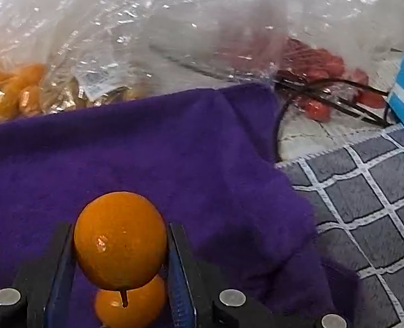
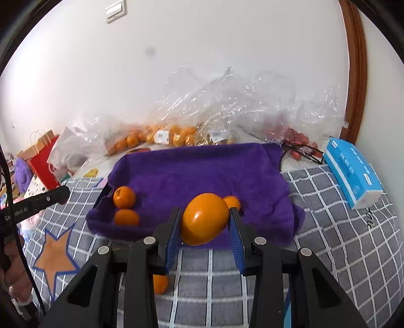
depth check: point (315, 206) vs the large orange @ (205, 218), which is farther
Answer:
point (315, 206)
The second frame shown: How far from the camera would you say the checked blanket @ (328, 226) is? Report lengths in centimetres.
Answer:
17.7
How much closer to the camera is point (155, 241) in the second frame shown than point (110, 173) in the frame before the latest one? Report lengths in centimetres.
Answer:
16.8
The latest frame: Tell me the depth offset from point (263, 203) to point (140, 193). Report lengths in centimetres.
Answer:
5.2
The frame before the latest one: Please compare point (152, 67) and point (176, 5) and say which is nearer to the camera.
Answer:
point (176, 5)
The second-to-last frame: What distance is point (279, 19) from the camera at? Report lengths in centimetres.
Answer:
26.0
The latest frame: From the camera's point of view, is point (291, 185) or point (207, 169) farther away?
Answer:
point (207, 169)
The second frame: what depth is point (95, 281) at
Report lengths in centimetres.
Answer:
4.1
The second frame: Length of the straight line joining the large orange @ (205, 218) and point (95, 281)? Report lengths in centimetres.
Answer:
7.7
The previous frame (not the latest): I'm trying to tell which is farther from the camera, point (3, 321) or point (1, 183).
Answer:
point (1, 183)
